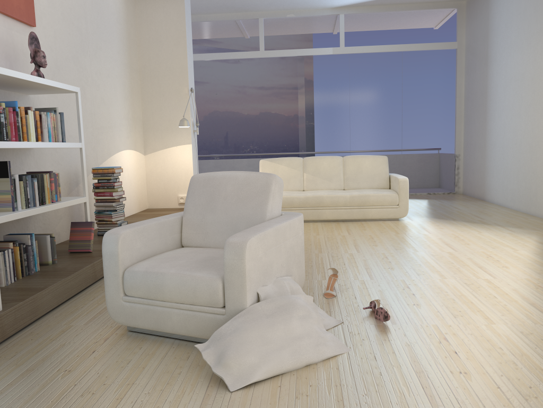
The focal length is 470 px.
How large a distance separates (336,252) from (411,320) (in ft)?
5.94

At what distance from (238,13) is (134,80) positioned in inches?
134

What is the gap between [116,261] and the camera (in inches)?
102

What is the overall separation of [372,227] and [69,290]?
3.63 m

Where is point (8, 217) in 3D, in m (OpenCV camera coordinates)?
(-1.68, 0.08, 3.01)

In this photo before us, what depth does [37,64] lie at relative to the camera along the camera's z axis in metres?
3.72

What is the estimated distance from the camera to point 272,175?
2.92 metres

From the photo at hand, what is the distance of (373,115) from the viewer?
9110mm

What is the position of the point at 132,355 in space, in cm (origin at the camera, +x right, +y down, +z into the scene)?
(-69, 75, 234)

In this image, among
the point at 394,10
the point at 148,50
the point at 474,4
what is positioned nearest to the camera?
the point at 148,50

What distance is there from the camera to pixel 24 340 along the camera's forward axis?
2574 mm

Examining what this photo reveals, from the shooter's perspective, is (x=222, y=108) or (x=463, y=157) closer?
(x=463, y=157)

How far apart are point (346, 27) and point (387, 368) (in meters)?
9.17

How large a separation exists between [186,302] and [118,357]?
420 millimetres

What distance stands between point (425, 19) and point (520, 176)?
4.50 meters

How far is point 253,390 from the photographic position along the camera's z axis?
197cm

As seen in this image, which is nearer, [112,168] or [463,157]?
[112,168]

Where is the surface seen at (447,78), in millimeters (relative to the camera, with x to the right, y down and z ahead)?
(3339, -2382, 8931)

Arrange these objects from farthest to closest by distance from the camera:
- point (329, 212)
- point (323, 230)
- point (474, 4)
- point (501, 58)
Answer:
point (474, 4) → point (501, 58) → point (329, 212) → point (323, 230)

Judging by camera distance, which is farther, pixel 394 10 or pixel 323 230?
pixel 394 10

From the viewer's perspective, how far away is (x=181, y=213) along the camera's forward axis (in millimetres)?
3173

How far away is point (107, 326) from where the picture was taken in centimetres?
273

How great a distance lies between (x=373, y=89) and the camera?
9.06 m
